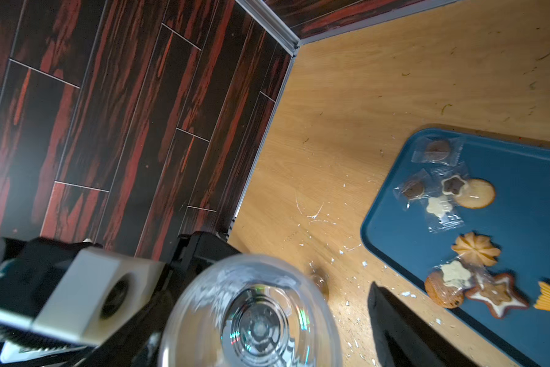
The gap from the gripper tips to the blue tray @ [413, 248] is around 33.0 centimetres.
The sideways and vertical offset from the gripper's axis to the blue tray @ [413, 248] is 22.8 centimetres to the right and 14.7 centimetres down.
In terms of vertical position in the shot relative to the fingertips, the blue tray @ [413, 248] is further up.
